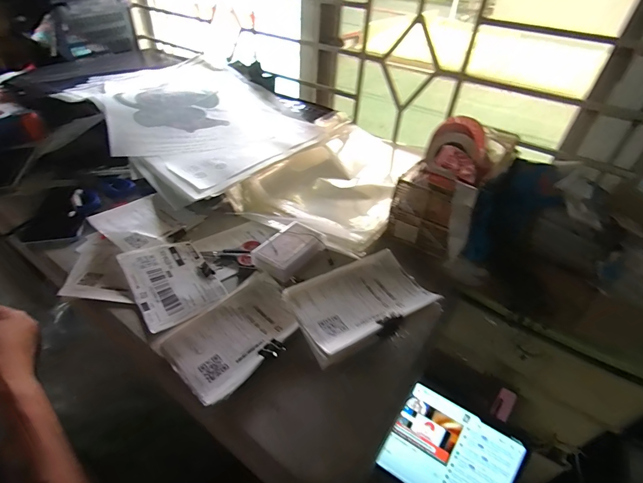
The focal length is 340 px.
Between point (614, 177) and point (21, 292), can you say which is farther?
point (614, 177)

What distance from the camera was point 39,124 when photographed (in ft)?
2.514

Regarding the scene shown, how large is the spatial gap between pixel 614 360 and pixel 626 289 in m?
0.105

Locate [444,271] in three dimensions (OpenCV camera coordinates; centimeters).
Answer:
(18.3, 4.4, 51.1)

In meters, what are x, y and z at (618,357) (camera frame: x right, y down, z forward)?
(0.415, 0.162, 0.477)

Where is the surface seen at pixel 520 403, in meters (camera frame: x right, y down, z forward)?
(0.372, 0.302, 0.638)

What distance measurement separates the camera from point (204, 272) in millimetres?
485

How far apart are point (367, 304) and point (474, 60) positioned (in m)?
0.887

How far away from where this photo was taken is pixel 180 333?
0.396m

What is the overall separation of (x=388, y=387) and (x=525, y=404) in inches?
17.67

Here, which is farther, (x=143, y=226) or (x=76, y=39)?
(x=76, y=39)

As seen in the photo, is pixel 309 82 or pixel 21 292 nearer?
pixel 21 292

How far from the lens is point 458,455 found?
52.3 centimetres

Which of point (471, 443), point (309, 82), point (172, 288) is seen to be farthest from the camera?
point (309, 82)

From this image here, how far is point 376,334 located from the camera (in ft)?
1.144

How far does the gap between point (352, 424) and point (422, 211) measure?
30.5 centimetres

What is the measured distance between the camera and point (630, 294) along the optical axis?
459mm

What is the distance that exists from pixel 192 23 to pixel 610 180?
1.325m

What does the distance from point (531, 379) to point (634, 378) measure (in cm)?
14.3

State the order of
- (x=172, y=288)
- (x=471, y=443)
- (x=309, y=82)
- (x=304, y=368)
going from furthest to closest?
1. (x=309, y=82)
2. (x=471, y=443)
3. (x=172, y=288)
4. (x=304, y=368)

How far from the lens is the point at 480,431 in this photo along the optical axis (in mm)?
519

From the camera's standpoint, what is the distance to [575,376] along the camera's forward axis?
53.7 centimetres

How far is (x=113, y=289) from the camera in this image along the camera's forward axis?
0.454 m
